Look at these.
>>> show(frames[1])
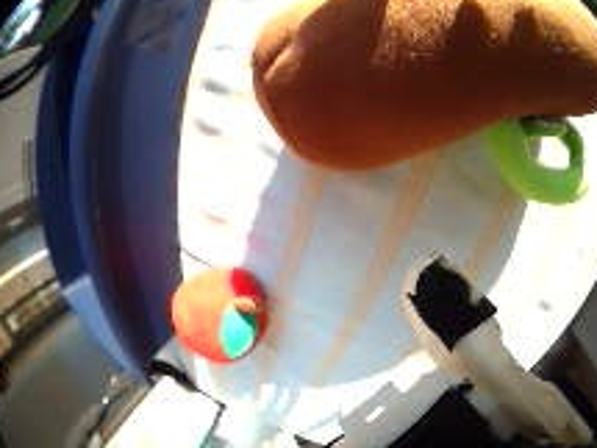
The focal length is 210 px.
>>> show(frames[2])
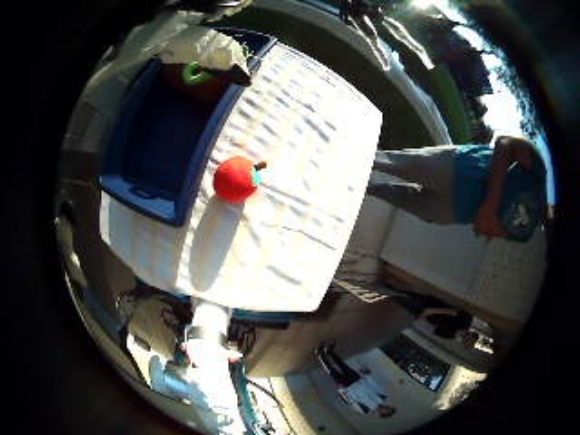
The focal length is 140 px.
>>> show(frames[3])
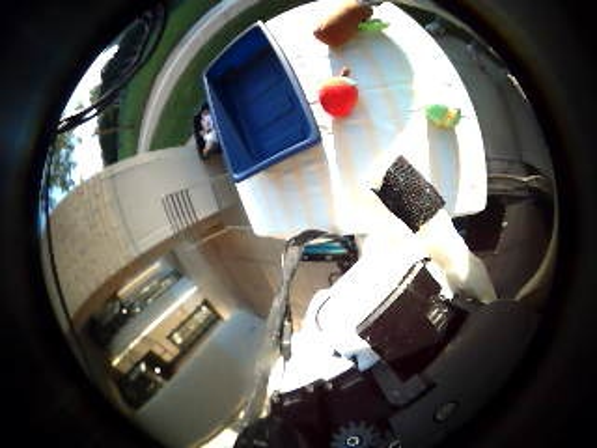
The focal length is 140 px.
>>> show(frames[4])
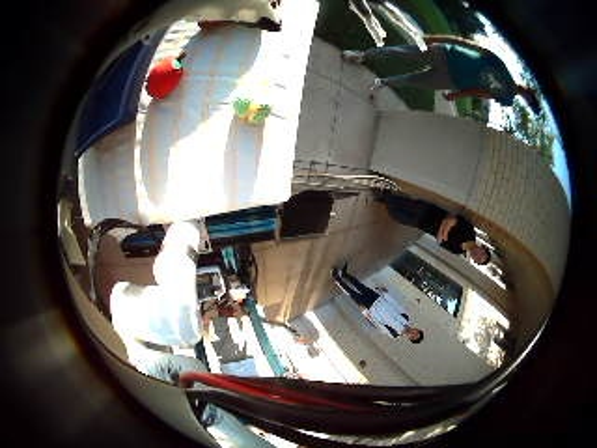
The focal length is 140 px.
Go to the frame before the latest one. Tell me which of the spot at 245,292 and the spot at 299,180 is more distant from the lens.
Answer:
The spot at 245,292.
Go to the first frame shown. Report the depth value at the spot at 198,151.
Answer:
161 millimetres.
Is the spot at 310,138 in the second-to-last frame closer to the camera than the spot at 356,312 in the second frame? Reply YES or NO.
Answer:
YES.
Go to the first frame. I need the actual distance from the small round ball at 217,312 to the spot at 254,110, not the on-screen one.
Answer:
139 millimetres.
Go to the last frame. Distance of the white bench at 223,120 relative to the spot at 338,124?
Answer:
1202 millimetres.
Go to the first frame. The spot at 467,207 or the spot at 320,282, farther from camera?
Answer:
The spot at 320,282.
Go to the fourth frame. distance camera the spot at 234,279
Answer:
524 millimetres.
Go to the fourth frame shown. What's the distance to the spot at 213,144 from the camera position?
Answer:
245 millimetres.
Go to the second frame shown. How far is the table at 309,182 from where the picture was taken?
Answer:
318 millimetres.
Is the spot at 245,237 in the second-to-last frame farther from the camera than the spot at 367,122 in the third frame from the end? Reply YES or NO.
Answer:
YES.
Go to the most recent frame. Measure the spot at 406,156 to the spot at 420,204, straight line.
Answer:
544 millimetres.
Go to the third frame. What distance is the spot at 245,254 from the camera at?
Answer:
2154 millimetres.
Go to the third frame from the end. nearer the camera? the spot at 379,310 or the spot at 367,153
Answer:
The spot at 367,153.
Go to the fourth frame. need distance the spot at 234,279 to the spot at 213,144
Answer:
545 millimetres.
